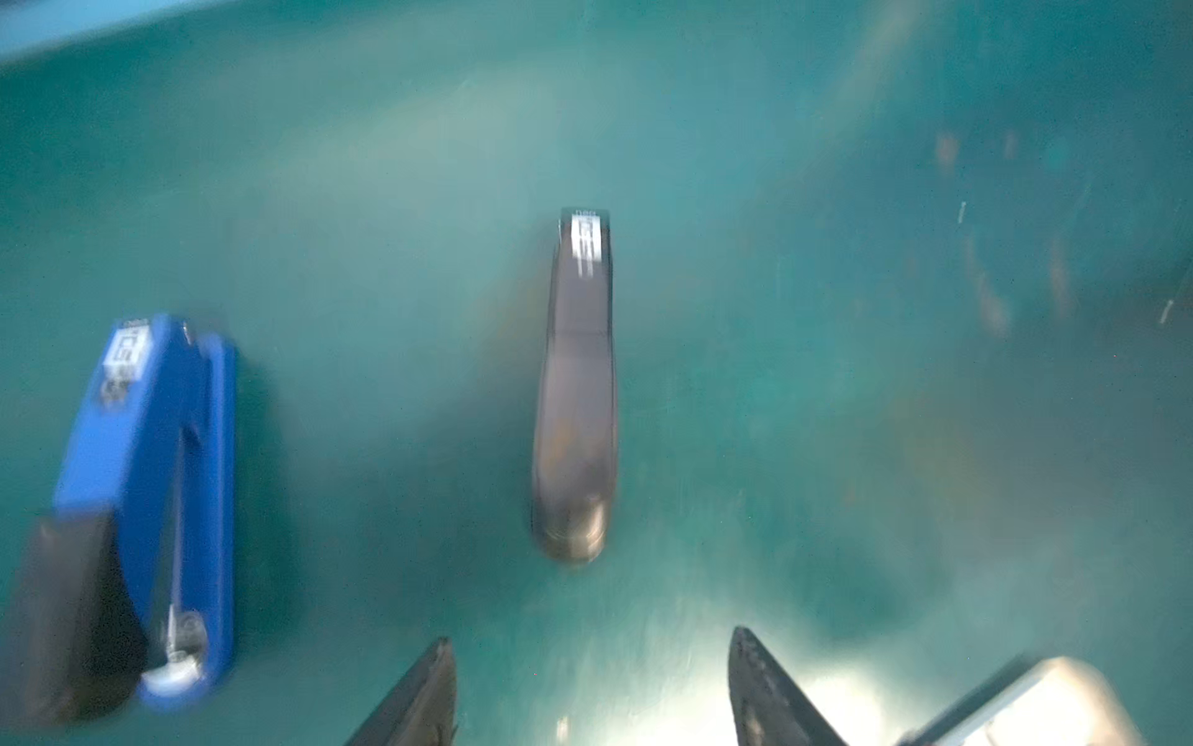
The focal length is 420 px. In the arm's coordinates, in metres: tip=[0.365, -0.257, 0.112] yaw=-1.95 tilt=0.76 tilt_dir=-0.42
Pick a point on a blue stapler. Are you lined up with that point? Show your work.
Blue stapler: pixel (118, 615)
Where the gripper would land if lowered vertically: (578, 587)
Error right in the picture ~ -0.161 m
Error up in the picture ~ -0.002 m
Picture right, in the arm's axes = (cos(yaw), sin(yaw)) = (cos(-1.95), sin(-1.95)) = (-0.370, -0.929)
Picture up, in the arm's axes = (-sin(yaw), cos(yaw)) = (0.929, -0.370)
Move = error right * picture right + error up * picture up = -0.161 * (-0.370, -0.929) + (-0.002) * (0.929, -0.370) = (0.058, 0.150) m
Target = tip + move = (0.365, -0.257) + (0.058, 0.150) = (0.423, -0.107) m
Distance to move = sqrt(0.058**2 + 0.150**2) = 0.161 m
Lined up (within 0.02 m)? 0.161 >= 0.02, so no
